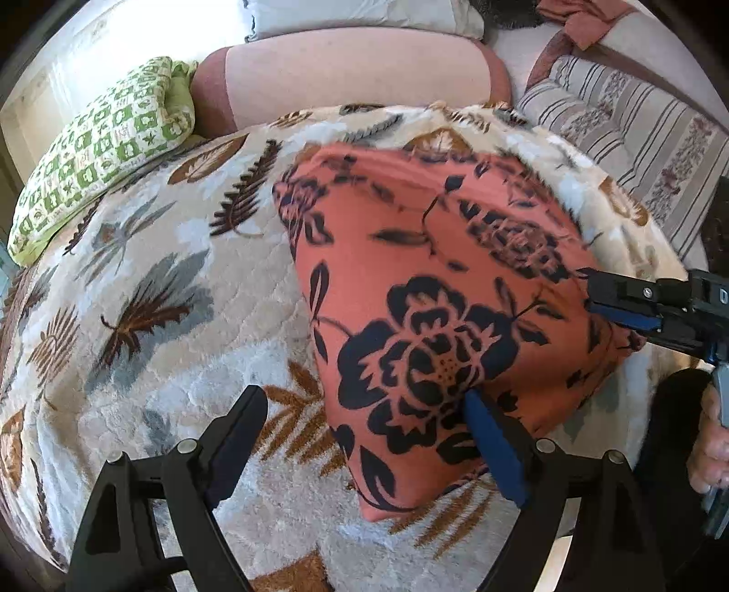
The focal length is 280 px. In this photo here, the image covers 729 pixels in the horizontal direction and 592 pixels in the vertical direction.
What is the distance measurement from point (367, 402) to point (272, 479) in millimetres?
84

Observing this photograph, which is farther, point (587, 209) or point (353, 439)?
point (587, 209)

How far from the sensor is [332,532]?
11.6cm

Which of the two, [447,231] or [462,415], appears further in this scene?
[447,231]

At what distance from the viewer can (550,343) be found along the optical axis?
0.370 feet

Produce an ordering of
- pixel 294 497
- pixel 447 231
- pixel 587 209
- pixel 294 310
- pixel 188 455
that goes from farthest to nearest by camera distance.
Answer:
pixel 587 209 → pixel 294 310 → pixel 447 231 → pixel 294 497 → pixel 188 455

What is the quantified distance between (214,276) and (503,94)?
0.807 metres

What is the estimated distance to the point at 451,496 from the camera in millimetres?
126

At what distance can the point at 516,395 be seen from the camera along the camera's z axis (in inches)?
4.41

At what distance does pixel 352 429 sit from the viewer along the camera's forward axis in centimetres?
10.2

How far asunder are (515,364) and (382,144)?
0.357 metres

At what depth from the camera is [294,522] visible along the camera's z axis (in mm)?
118

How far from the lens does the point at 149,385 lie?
6.21 inches

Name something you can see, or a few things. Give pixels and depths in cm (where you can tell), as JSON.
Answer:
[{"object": "striped cushion", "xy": [638, 123]}, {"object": "leaf-patterned fleece blanket", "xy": [160, 273], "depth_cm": 22.2}, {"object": "pink bolster", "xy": [356, 73], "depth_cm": 43.2}, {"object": "green-and-white patterned pillow", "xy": [100, 146]}]

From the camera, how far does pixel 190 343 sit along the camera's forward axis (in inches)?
7.10

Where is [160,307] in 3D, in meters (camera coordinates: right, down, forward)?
(-0.178, -0.004, 0.200)

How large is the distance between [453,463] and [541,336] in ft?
0.236

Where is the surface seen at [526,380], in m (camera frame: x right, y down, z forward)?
(0.075, 0.031, 0.111)
